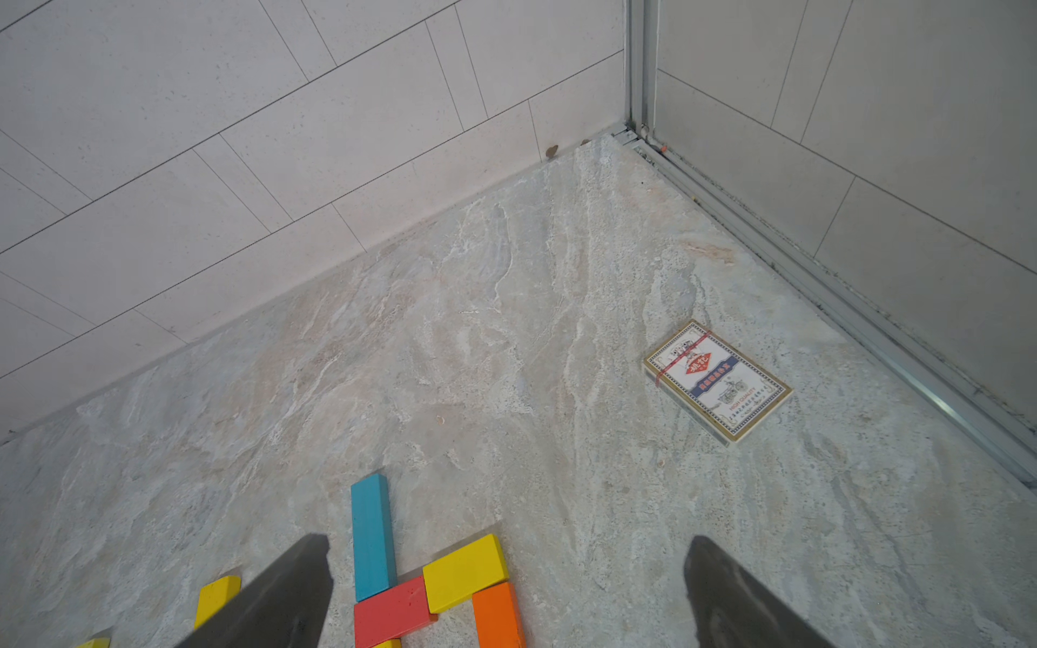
**Question:** How long is the yellow block seen at (473, 568) in actual size? Round it.
**Answer:** 6 cm

